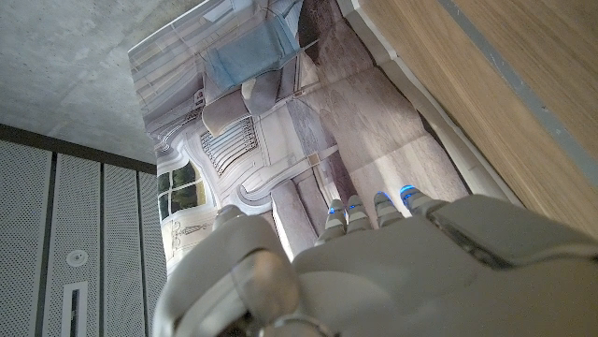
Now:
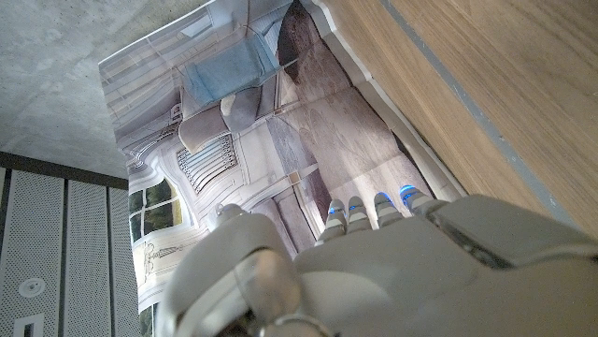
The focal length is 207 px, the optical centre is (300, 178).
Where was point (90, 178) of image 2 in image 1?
[122, 162]
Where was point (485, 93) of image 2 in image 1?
[528, 58]
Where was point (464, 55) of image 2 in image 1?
[506, 17]
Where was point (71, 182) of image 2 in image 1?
[106, 165]
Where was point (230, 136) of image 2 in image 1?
[250, 119]
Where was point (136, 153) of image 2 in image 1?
[163, 137]
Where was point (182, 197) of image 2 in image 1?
[206, 178]
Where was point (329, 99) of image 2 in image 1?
[351, 80]
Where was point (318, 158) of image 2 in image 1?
[338, 140]
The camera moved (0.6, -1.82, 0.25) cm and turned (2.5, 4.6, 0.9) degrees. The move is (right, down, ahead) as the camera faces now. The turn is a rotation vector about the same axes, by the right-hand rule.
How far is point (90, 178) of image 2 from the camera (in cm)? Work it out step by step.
In image 1: (122, 162)
Lens distortion: small
With the camera's turn undone = (122, 162) rotated by (-2.5, -4.6, -0.9) degrees = (91, 173)
Shift in y = 173 - 178 = -5 px, too small to triangulate
Depth ≈ 125.2 cm
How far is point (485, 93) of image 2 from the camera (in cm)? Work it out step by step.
In image 1: (528, 58)
Lens distortion: small, but non-square pixels can throw off triangulation
Depth ≈ 22.9 cm
